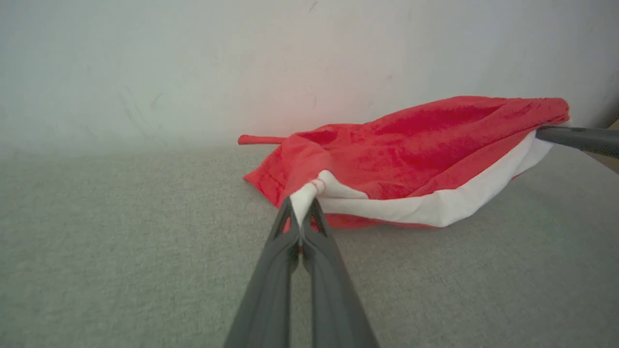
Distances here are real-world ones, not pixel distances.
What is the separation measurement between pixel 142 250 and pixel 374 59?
375mm

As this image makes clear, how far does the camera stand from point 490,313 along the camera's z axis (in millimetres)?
150

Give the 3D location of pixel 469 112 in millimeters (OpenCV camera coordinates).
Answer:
(152, -53, 222)

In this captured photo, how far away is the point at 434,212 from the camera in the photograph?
0.620 ft

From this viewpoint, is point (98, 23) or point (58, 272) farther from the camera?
point (98, 23)

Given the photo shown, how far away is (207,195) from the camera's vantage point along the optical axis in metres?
0.202

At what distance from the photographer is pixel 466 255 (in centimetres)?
18.4

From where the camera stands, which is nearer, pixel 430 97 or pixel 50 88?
pixel 50 88

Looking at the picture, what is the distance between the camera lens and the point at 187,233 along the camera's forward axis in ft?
0.553

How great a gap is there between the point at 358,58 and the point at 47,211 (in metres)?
0.387

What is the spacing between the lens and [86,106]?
299 mm

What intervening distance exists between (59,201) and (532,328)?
35.0cm

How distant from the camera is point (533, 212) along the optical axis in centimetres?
23.9

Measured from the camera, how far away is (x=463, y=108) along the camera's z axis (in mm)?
223

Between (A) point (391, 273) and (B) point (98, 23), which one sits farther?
(B) point (98, 23)

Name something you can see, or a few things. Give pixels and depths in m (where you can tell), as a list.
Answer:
- garment (410,159)
- pale wall (242,62): 0.318 m

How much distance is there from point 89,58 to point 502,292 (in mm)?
457

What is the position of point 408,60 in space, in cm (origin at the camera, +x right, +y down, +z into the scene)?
(16.5, -17.8, 38.6)
